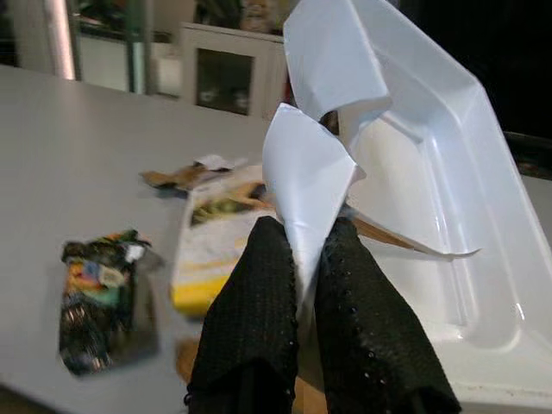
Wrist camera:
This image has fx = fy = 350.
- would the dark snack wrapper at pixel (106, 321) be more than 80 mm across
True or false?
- false
